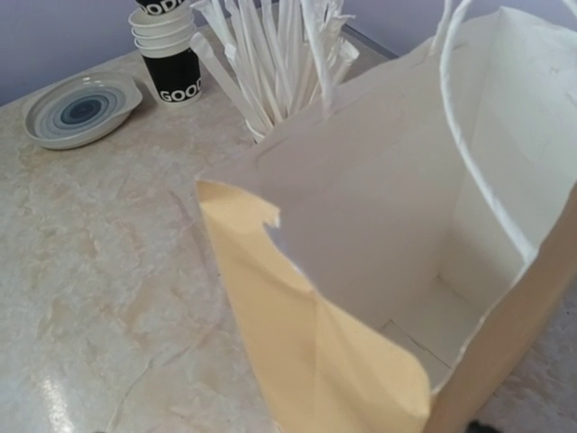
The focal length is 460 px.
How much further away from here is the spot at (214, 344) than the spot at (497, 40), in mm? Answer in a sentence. The spot at (214, 344) sits 158 mm further back.
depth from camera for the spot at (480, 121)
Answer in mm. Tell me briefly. Depth: 294 mm.
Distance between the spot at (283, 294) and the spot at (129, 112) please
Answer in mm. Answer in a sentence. My estimate is 564 mm.
